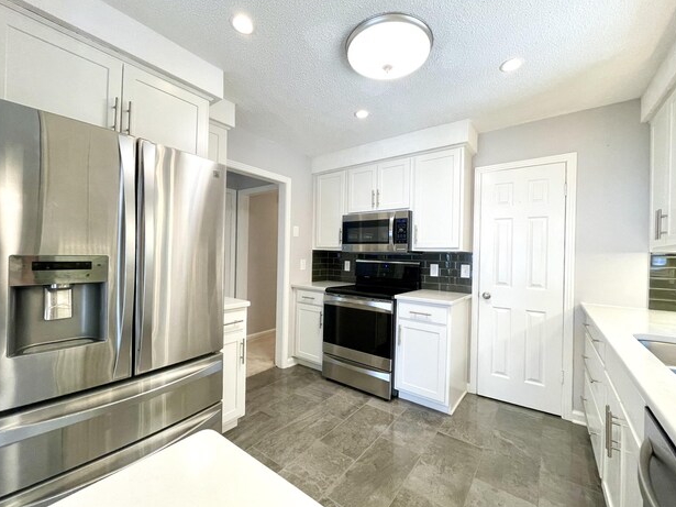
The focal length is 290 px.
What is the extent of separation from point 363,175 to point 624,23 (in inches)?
83.4

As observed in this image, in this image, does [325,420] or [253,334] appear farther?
[253,334]

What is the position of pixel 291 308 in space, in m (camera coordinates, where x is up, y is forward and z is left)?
(-0.63, 3.32, 0.53)

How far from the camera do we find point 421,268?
3121 mm

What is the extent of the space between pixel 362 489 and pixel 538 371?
1750mm

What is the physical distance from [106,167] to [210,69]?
997 millimetres

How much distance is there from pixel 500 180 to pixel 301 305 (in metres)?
2.34

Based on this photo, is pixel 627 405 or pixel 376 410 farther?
pixel 376 410

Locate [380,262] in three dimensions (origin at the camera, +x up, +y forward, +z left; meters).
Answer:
(-0.10, 3.29, -0.49)

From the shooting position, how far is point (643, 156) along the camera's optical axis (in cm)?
208

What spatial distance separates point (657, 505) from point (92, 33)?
260 centimetres

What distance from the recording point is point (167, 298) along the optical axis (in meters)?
1.38

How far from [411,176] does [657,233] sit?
1.77 metres

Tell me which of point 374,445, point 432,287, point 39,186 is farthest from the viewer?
point 432,287

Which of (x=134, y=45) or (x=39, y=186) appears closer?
(x=39, y=186)

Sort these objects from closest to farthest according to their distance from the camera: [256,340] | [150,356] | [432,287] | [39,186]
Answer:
[39,186]
[150,356]
[432,287]
[256,340]

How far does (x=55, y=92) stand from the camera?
1.27 meters

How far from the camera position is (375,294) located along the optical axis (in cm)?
271

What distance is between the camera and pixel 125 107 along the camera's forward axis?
4.82 feet

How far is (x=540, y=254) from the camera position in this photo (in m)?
2.40

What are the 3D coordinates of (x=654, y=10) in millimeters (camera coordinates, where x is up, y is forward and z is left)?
(1123, 1336, -1465)

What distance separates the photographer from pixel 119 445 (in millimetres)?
1226

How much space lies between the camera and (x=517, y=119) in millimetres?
2439
